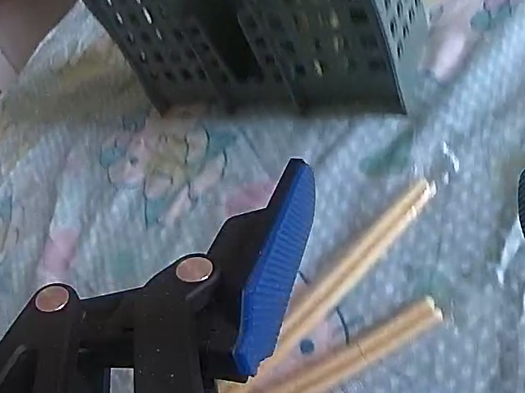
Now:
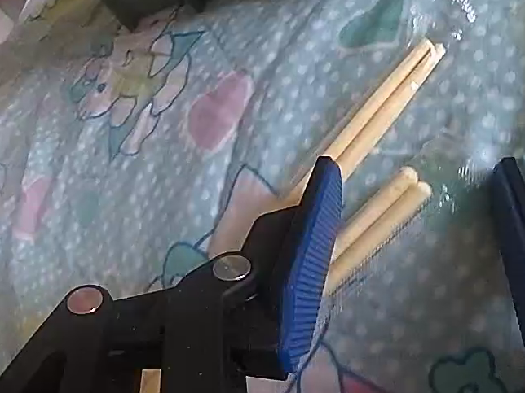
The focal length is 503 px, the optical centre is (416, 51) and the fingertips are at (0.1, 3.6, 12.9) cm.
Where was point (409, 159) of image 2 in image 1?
[410, 267]
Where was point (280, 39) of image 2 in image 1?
[309, 158]
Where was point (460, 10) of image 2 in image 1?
[450, 160]
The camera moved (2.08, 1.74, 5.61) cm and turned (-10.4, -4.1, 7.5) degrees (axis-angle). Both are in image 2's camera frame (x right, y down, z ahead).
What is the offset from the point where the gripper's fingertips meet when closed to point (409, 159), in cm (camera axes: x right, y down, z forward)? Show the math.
Match in image 1: (410, 267)
Lens distortion: large, but it has little effect on this depth
With the camera's turn undone = (410, 267) rotated by (10.4, 4.1, -7.5) degrees = (466, 163)
Parallax in x = 466 - 409 = 57 px
Pixels from centre = 466 - 416 = 50 px
Depth = (focal length * move right - pixels from centre * move ahead) / parallax = (503 * 2.08 - 50 * 5.61) / 57 = (1046.24 - 280.5) / 57 = 765.74 / 57 = 13.4 cm
Right of the camera = (x - centre x) * depth / focal length = (409 - 416) * 13.4 / 503 = -0.2 cm
Down from the camera = (y - centre y) * depth / focal length = (159 - 51) * 13.4 / 503 = 2.9 cm
From the fingertips = (right, down, depth) - fingertips = (-0.2, 2.9, 13.4) - (0.1, 3.6, 12.9) = (-0.3, -0.7, 0.5) cm
Between the fingers? maybe
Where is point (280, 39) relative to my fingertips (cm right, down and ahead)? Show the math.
Match in image 1: (309, 158)
Lens distortion: small
With the camera's turn undone = (309, 158) rotated by (10.4, 4.1, -7.5) degrees = (357, 75)
Parallax in x = 357 - 280 = 77 px
Pixels from centre = 357 - 416 = -59 px
Depth = (focal length * move right - pixels from centre * move ahead) / parallax = (503 * 2.08 - (-59) * 5.61) / 77 = (1046.24 - (-330.99)) / 77 = 1377.23 / 77 = 17.9 cm
Right of the camera: about -5.0 cm
Down from the camera: about -0.4 cm
From the fingertips = (right, down, depth) - fingertips = (-5.0, -0.4, 17.9) - (0.1, 3.6, 12.9) = (-5.1, -4.0, 5.0) cm
Between the fingers? no
